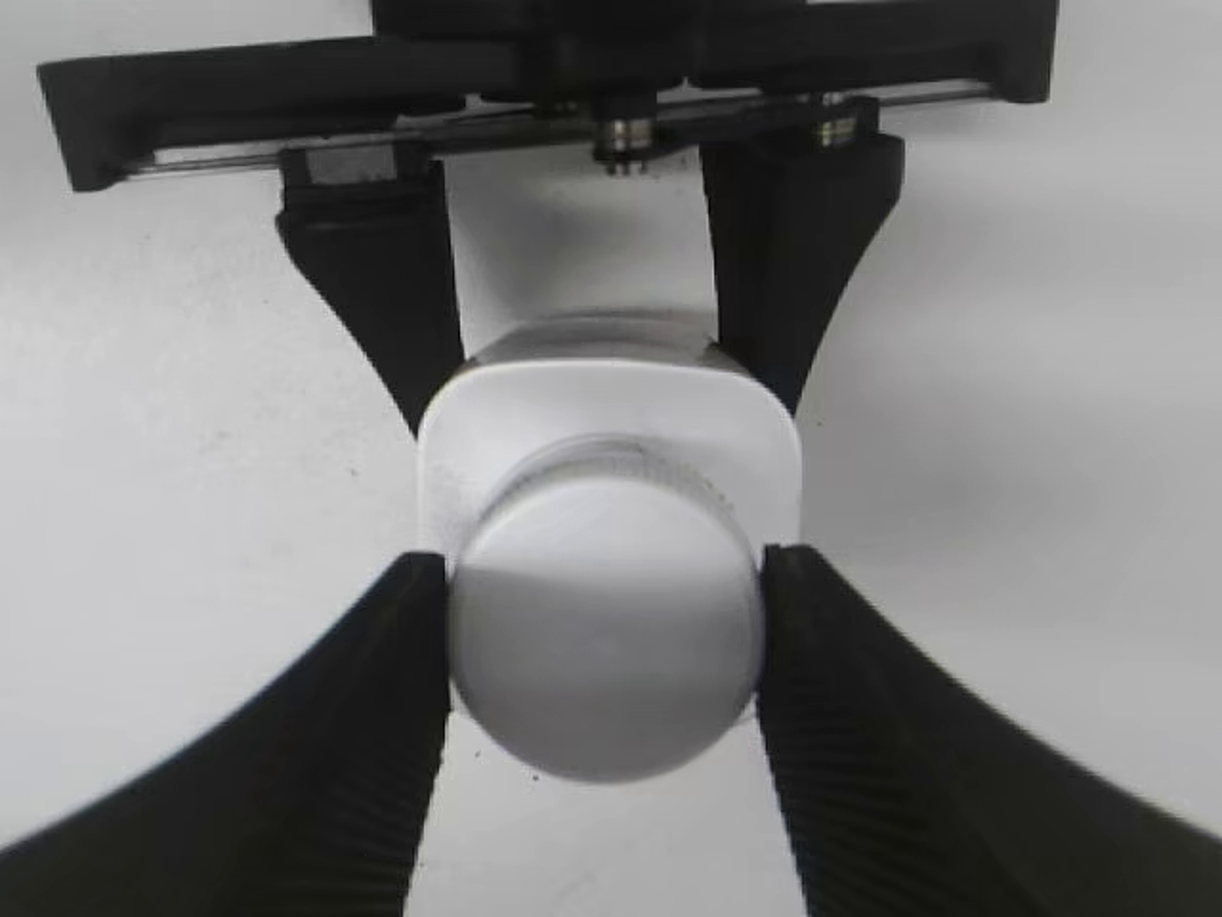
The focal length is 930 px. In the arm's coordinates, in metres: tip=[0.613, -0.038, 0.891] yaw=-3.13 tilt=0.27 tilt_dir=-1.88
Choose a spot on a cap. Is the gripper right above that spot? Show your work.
Cap: pixel (602, 574)
Where the gripper would land: (606, 620)
Error right in the image ≈ -0.002 m
Error up in the image ≈ 0.012 m
Image right, in the arm's axes = (cos(yaw), sin(yaw)) = (cos(-3.13), sin(-3.13)) = (-1.000, -0.012)
Image up, in the arm's axes = (-sin(yaw), cos(yaw)) = (0.012, -1.000)
Move = error right × image right + error up × image up = -0.002 × (-1.000, -0.012) + 0.012 × (0.012, -1.000) = (0.002, -0.012) m
New position = tip + move = (0.613, -0.038) + (0.002, -0.012) = (0.615, -0.050) m
Length of the move = √(0.002² + (-0.012)²) = 0.012 m
Lined up (within 0.02 m)? 0.012 < 0.02, so yes
